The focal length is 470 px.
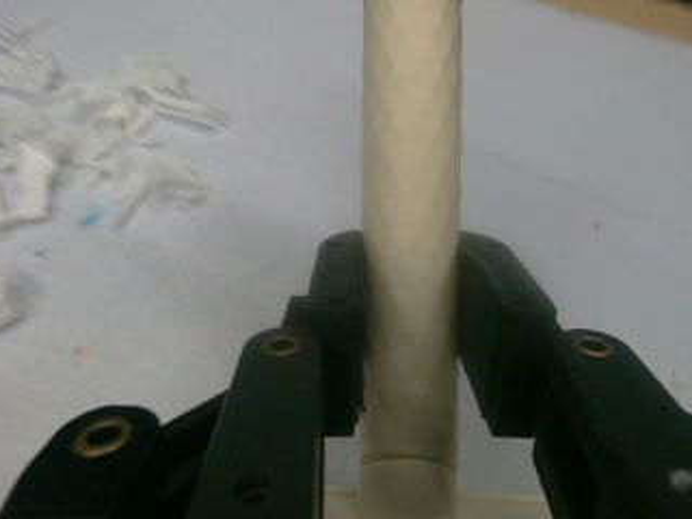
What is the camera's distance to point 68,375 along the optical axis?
0.515ft

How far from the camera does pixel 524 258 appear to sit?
0.182 metres

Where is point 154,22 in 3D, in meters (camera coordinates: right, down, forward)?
(-0.111, -0.138, 0.278)

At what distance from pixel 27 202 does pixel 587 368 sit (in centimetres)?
21.6

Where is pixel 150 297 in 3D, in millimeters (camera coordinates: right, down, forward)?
(-71, 14, 173)

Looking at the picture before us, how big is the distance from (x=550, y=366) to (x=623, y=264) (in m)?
0.134

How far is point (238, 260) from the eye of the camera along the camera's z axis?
183mm

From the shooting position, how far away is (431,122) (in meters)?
0.093

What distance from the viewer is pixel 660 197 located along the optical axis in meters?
0.201

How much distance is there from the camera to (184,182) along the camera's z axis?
0.205 meters

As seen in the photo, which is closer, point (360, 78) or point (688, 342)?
point (688, 342)

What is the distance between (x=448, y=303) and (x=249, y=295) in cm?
9.6

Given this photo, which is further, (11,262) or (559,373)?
(11,262)

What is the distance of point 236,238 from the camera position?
0.188 metres

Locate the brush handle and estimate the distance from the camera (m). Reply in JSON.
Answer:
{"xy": [411, 163], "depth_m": 0.094}

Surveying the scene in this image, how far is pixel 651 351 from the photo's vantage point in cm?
16.0

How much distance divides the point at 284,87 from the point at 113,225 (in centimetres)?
11.0

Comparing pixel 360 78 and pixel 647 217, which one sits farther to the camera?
pixel 360 78
